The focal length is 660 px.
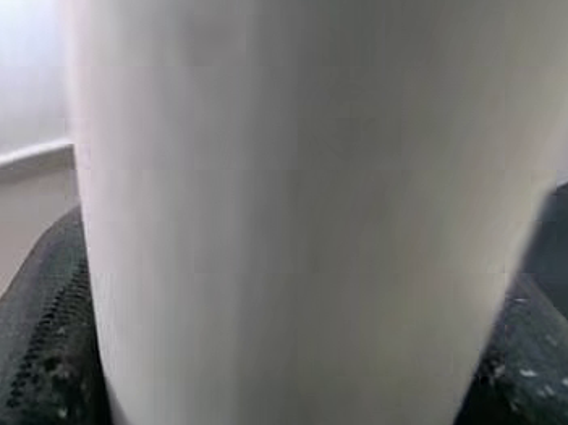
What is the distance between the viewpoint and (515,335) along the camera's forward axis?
66mm

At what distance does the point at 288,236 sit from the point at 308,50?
16 millimetres

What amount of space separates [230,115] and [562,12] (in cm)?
2.5

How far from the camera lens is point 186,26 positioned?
47mm

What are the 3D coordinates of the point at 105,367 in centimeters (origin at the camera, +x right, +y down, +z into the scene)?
(-1.7, 1.5, 6.3)

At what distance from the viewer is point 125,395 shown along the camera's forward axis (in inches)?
2.41

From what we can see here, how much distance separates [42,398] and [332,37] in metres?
0.04

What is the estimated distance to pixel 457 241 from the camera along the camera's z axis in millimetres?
60

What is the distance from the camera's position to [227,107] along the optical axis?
0.05 metres

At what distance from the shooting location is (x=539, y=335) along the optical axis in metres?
0.07

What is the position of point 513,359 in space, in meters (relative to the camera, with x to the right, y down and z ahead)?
(0.020, 0.013, 0.064)

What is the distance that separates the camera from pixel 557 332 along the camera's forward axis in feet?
0.22

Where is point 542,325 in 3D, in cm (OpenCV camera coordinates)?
(2.4, 1.1, 6.8)

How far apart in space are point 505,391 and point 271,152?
3.1 cm

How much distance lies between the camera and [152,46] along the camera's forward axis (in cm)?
4.8

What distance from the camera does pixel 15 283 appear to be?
68mm

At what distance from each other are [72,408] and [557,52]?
0.05 meters
